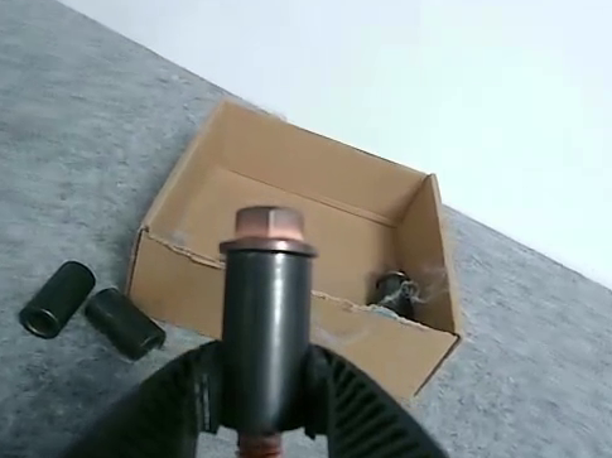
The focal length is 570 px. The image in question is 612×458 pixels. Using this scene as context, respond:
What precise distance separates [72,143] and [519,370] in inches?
12.00

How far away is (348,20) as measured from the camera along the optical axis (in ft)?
1.437

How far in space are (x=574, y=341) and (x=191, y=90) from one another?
34.4 cm

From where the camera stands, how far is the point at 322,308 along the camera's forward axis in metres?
0.252

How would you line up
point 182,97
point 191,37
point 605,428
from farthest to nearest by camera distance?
point 191,37 → point 182,97 → point 605,428

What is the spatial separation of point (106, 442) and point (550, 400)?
0.964 ft

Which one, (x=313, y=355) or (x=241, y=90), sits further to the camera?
(x=241, y=90)

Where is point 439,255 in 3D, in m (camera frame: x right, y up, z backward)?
(0.072, -0.014, -0.310)

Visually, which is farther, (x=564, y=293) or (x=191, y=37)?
(x=191, y=37)

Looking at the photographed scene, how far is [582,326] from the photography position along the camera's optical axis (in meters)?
0.391

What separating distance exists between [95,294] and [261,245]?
0.548 feet

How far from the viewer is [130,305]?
252 mm

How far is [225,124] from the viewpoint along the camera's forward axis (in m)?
0.364

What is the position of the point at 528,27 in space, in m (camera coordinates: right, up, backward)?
(0.151, 0.137, -0.397)

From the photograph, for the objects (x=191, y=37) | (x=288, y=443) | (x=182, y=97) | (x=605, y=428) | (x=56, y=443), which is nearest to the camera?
(x=56, y=443)

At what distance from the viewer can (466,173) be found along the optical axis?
0.455 m

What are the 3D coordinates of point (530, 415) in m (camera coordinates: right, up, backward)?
(0.120, -0.100, -0.304)

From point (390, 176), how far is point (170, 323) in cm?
18.2

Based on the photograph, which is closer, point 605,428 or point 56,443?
point 56,443

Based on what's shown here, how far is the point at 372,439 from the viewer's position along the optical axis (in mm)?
94

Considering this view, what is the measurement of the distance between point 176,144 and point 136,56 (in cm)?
13.6

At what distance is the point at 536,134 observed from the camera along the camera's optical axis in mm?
424

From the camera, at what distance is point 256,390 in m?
0.109
